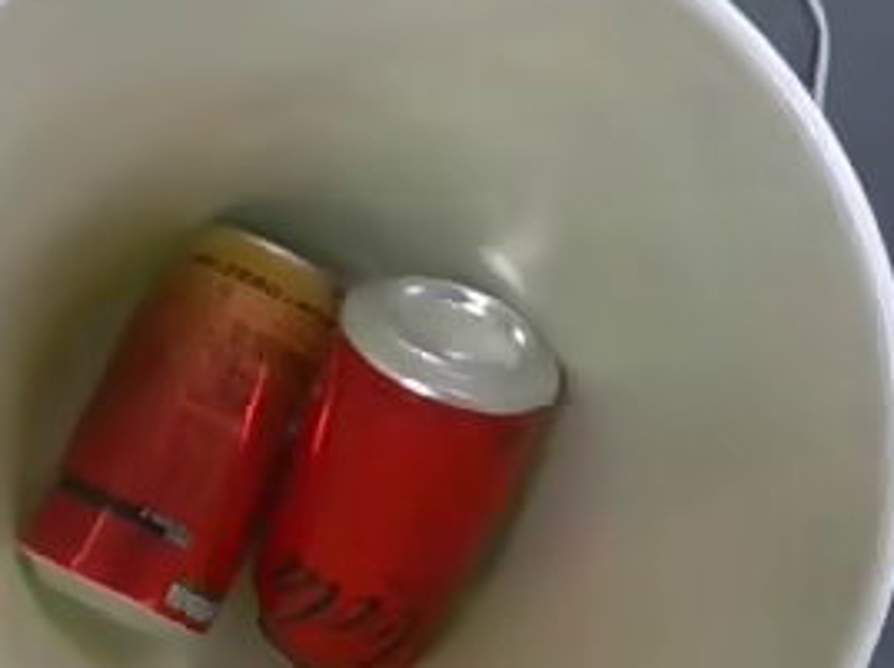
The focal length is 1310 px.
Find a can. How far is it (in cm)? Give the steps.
Pixel: (194, 420)
Edges: (103, 607), (283, 247)
Apparent span = √((283 − 103)² + (607 − 247)²) = 402 px
Actual span ≈ 11.3 cm
Distance from the camera = focal length × actual span ÷ apparent span = 1310 × 11.3 ÷ 402 = 36.8 cm
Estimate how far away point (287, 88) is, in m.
0.31
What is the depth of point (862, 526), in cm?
26.3
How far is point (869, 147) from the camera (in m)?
0.61
